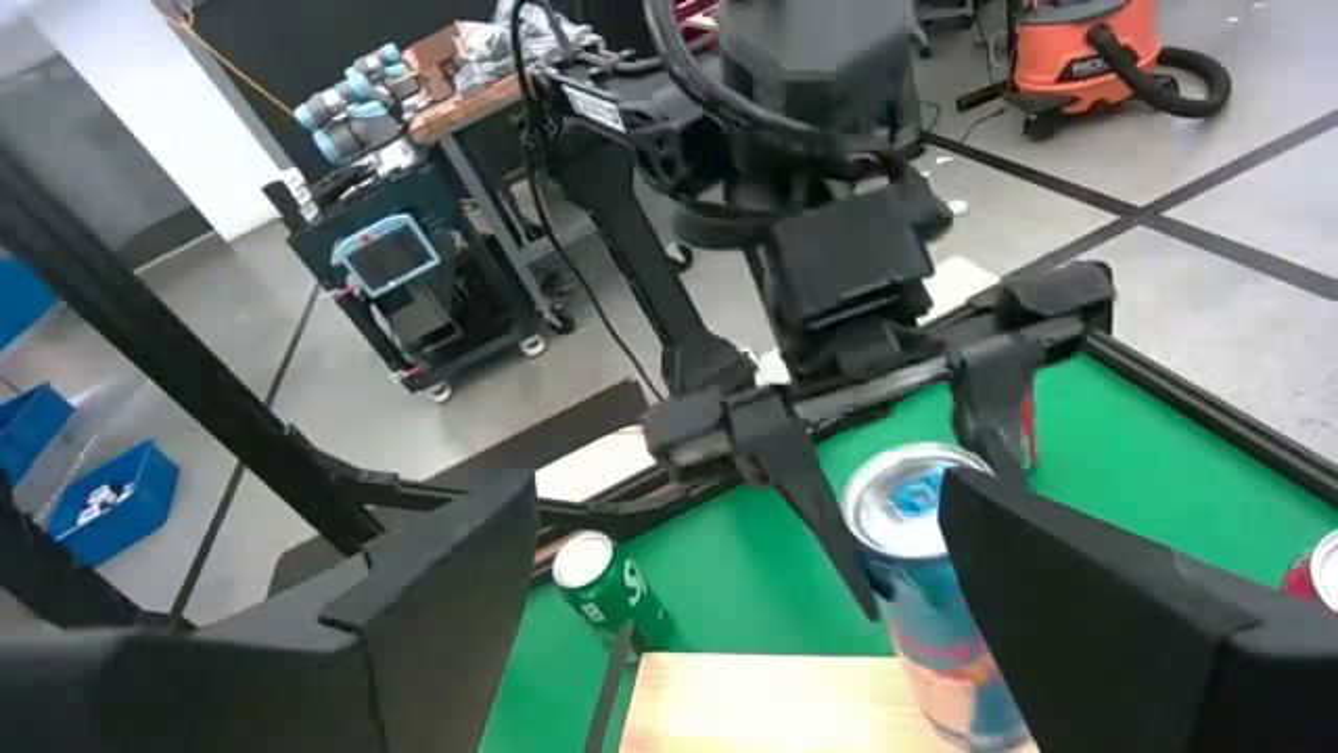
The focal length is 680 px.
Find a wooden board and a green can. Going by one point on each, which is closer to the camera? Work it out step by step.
Wooden board: at (718, 701), depth ≈ 40.4 cm
Green can: at (596, 576), depth ≈ 54.2 cm
Depths: 40.4 < 54.2
Closer: wooden board
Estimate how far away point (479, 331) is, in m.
2.92
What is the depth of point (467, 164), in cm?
250.4
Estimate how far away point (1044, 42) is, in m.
2.47
